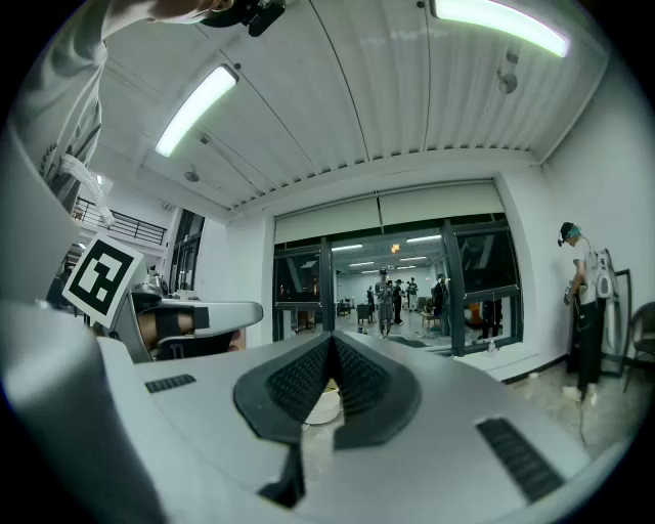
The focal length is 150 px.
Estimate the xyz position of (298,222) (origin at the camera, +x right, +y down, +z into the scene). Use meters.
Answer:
(-0.567, -0.566, 2.357)

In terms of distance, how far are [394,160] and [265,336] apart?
118.83 inches

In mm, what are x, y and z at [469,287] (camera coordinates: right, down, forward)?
(1590, 338, 1461)

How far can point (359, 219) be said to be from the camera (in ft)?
6.614

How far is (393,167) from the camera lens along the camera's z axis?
1687mm

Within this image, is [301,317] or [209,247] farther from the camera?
[301,317]

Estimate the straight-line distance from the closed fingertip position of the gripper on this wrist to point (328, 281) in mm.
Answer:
1967

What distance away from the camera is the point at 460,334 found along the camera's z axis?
1.359 m

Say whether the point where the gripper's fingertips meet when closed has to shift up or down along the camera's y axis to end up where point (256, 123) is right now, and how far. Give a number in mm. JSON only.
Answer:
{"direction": "up", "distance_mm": 1407}

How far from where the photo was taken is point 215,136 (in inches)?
45.64

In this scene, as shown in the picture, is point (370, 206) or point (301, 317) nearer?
point (370, 206)

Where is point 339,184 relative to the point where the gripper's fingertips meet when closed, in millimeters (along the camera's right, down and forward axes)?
(71, -1023, 1805)

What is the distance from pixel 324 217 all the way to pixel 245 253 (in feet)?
4.814

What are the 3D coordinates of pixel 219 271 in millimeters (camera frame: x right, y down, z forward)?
(-2224, 257, 2577)

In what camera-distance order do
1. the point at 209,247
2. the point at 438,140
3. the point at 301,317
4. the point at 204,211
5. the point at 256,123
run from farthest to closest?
the point at 301,317 > the point at 209,247 > the point at 204,211 > the point at 438,140 > the point at 256,123

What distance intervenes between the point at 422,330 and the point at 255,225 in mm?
5021

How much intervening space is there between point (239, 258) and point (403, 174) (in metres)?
2.791

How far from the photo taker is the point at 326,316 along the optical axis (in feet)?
6.392

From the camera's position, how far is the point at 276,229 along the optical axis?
2487mm

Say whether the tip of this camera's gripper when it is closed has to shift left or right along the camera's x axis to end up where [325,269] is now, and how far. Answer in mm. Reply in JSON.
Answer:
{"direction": "left", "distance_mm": 108}

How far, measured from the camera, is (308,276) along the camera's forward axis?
2.223 meters

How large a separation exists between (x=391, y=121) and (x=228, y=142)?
1.779 meters

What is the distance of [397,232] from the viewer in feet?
6.868

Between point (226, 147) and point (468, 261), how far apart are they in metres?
3.165

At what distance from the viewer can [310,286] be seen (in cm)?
218.4

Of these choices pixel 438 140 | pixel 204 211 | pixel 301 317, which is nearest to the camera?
pixel 438 140

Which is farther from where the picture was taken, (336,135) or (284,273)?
(284,273)
